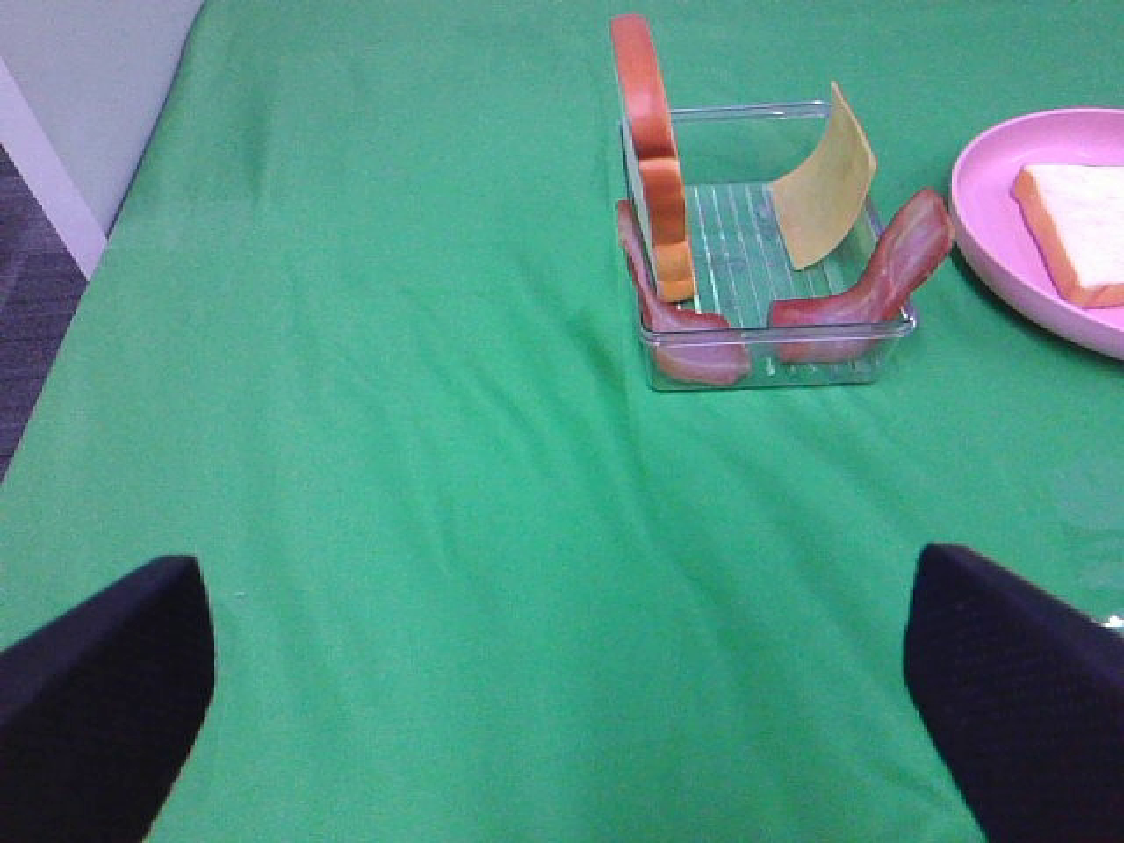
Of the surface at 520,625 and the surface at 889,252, the surface at 889,252 is higher.
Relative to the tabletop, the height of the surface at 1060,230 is 25 millimeters.
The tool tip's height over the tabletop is 246 millimeters.
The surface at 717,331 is 42 millimeters above the tabletop.
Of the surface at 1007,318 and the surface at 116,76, the surface at 116,76 is higher.
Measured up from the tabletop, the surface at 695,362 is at 21 millimeters.
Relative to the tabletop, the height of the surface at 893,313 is 40 millimeters.
